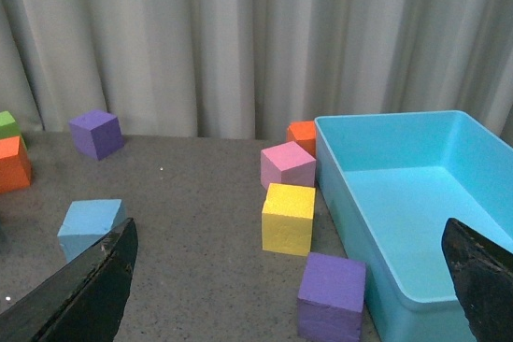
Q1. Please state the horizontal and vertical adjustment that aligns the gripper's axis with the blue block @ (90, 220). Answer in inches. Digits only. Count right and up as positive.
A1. [-8, -9]

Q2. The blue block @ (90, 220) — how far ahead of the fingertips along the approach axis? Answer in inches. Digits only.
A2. 10

